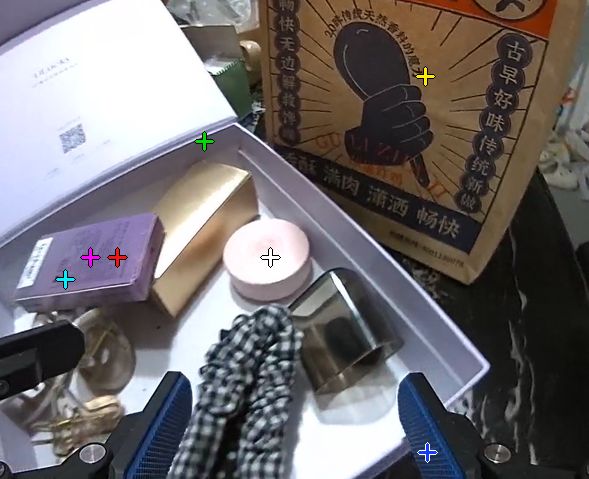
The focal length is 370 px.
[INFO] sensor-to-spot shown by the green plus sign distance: 0.245m
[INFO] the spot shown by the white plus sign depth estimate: 0.207m
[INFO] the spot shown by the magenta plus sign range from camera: 0.176m
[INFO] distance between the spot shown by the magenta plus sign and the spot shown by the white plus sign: 0.098m
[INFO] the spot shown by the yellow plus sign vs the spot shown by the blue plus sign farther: The spot shown by the yellow plus sign
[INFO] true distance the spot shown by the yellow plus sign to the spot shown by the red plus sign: 0.170m
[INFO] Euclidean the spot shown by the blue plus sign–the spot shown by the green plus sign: 0.226m
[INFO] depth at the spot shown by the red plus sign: 0.172m
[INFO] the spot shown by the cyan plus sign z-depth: 0.168m
